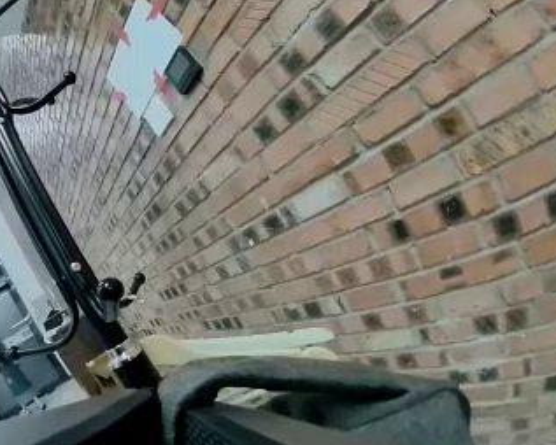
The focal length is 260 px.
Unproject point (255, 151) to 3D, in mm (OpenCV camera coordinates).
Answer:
(-45, -156, 592)

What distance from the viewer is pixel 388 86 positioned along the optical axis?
1.427 ft

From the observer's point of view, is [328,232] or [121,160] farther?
[121,160]

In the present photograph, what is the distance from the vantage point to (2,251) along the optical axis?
117.09 inches

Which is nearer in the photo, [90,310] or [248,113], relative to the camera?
[90,310]

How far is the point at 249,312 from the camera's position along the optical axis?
79.8cm

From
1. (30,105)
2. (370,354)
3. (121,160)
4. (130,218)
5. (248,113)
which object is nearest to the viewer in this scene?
(30,105)

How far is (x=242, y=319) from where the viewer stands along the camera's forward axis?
2.713 feet

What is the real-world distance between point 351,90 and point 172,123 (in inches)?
17.55

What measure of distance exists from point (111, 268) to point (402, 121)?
1.409m

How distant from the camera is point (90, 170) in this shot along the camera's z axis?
95.8cm

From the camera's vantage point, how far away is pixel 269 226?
25.61 inches

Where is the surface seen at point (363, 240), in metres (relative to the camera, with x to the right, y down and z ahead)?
(0.171, 0.034, 0.556)

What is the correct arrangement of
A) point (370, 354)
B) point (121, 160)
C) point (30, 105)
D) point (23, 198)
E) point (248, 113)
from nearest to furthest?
point (23, 198)
point (30, 105)
point (248, 113)
point (370, 354)
point (121, 160)

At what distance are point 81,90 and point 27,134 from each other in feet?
3.174

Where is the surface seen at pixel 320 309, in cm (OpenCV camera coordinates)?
(11.1, 21.1, 66.7)

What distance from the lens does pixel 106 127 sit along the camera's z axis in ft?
2.606

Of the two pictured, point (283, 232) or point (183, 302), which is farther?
point (183, 302)

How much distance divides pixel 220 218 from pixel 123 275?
825 millimetres

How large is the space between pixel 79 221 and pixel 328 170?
140.8 centimetres

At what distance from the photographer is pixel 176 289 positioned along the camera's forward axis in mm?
963

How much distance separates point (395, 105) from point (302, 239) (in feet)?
1.048

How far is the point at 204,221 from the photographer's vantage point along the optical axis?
29.47 inches
